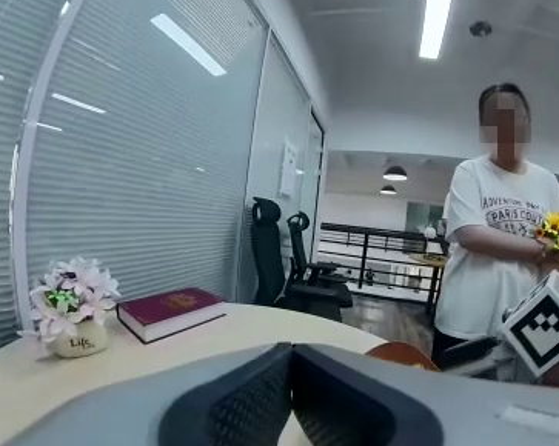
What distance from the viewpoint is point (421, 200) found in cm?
388.5

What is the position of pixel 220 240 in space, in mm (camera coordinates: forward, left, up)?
(1247, 320, -96)

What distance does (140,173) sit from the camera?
749mm

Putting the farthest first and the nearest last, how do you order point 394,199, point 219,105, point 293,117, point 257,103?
point 394,199
point 293,117
point 257,103
point 219,105

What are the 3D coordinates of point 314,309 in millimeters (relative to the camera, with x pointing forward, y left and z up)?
(1510, -241, -596)

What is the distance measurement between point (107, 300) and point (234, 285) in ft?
3.48

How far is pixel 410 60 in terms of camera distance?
8.851 ft

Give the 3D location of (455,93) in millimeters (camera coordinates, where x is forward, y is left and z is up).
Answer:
(2573, -2459, 1876)

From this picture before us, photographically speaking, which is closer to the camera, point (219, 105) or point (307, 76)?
point (219, 105)

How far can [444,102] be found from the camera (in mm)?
2651

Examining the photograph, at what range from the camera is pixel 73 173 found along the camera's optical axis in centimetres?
53.1

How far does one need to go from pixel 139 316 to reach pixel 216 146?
0.86 meters

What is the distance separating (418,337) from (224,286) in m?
2.00

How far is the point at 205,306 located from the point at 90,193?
0.49 m

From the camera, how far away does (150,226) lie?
0.81m

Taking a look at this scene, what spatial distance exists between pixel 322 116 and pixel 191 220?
2552 millimetres

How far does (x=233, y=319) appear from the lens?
0.67 metres

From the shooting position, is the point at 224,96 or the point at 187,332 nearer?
the point at 187,332

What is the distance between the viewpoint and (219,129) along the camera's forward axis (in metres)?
1.12

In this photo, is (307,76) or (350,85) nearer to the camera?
(307,76)

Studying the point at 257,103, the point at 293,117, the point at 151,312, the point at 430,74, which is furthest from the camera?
the point at 430,74

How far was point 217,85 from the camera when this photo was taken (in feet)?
3.43

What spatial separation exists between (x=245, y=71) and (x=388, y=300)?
331.8cm
